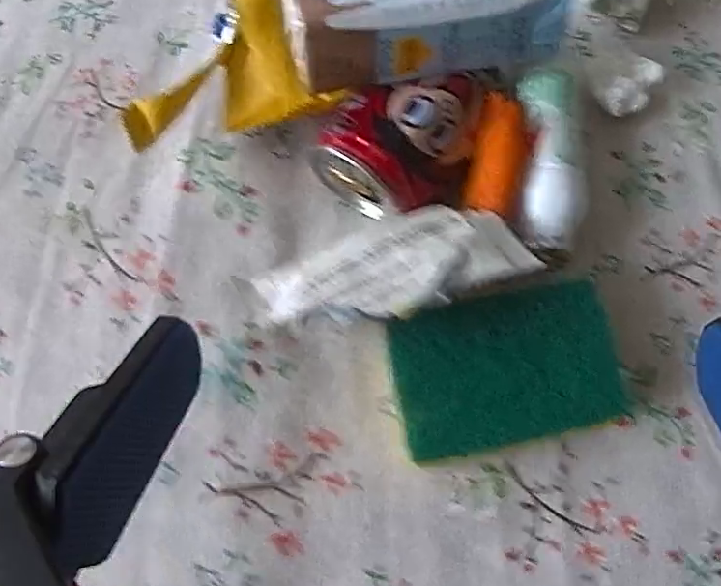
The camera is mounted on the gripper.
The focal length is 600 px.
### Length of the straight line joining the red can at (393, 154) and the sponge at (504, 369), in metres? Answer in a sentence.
The real-world distance between the red can at (393, 154) and the sponge at (504, 369) is approximately 0.09 m.

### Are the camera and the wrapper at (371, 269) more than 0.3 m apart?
no

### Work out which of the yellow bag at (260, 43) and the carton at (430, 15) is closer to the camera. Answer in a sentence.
Measured from the camera, the closer of the yellow bag at (260, 43) and the carton at (430, 15) is the carton.

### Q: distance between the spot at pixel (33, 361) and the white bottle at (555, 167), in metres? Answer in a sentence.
The direct distance between the spot at pixel (33, 361) and the white bottle at (555, 167) works out to 0.24 m.

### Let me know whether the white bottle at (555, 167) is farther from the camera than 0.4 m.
no

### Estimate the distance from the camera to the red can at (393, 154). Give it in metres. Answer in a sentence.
The red can at (393, 154) is at a depth of 0.23 m.

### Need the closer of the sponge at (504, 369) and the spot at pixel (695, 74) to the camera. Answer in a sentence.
Between the sponge at (504, 369) and the spot at pixel (695, 74), the one more in the foreground is the sponge at (504, 369).

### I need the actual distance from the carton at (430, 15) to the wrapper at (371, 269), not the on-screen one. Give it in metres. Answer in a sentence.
The direct distance between the carton at (430, 15) and the wrapper at (371, 269) works out to 0.10 m.

